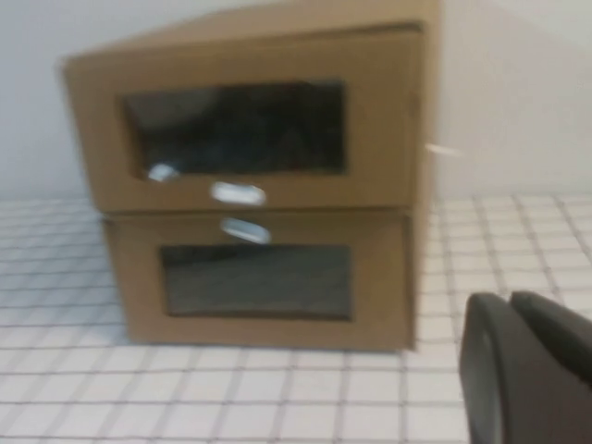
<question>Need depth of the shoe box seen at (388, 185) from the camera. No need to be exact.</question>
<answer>The depth is 42cm.</answer>
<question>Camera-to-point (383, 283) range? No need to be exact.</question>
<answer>Its depth is about 47cm.</answer>
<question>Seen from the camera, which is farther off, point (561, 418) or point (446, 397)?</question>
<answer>Point (446, 397), it's more distant.</answer>
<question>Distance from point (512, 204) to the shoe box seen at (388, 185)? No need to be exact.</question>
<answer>The distance is about 41cm.</answer>
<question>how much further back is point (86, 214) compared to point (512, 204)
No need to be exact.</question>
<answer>About 17cm.</answer>
